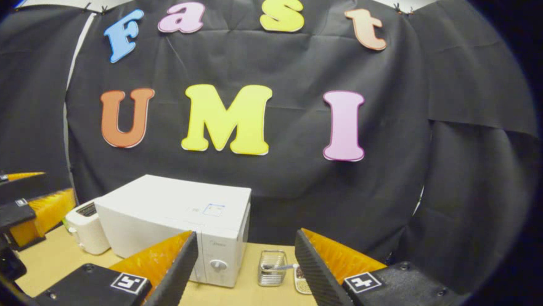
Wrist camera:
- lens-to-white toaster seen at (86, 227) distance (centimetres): 34.8
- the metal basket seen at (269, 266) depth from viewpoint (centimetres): 52.6
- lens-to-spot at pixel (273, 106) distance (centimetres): 73.8
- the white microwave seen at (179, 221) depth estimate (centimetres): 40.0
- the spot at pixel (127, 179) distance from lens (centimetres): 75.8
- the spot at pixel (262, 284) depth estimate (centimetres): 45.7
